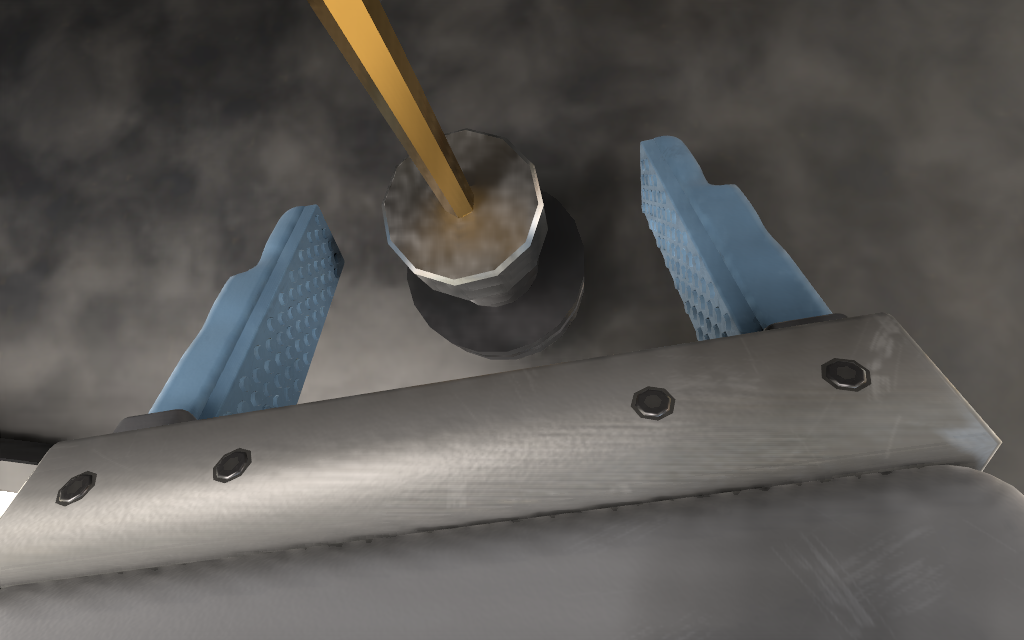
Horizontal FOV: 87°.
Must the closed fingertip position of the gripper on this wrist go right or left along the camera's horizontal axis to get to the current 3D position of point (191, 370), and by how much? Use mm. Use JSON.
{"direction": "left", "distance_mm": 52}

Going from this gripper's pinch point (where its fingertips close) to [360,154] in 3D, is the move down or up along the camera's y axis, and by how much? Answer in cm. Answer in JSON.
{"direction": "up", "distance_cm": 5.0}

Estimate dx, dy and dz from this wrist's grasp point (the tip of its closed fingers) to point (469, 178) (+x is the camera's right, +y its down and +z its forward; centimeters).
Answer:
(-0.3, -0.4, -1.2)

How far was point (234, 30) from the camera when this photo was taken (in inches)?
11.35

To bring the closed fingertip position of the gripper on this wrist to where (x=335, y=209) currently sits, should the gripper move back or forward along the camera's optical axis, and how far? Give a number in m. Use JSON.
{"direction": "forward", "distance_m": 0.113}

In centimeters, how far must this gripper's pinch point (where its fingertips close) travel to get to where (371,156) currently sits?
13.9

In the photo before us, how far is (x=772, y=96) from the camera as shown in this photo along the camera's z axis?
24.4 cm

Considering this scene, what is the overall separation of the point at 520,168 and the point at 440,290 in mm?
40

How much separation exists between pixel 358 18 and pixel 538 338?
0.125 metres

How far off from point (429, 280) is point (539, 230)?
0.102 ft

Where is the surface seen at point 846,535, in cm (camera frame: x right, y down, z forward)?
(2.8, 1.8, 4.6)

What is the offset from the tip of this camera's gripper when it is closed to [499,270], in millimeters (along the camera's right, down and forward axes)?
(5, 20, -17)

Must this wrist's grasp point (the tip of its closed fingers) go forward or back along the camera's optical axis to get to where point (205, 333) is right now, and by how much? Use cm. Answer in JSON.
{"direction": "back", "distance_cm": 3.9}

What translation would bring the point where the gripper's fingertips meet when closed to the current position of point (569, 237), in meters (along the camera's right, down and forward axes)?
(0.028, 0.003, 0.038)

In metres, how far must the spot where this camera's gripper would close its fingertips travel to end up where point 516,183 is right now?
0.017

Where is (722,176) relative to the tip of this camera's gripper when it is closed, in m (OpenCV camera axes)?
(0.102, -0.032, 0.092)

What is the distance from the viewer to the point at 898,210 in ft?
0.751

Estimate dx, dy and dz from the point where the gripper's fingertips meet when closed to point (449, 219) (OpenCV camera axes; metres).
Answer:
(-0.007, 0.006, -0.014)

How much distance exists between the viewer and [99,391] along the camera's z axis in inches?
10.28

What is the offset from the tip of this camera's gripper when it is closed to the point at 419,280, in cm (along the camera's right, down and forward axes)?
(-2.4, 1.8, 4.2)
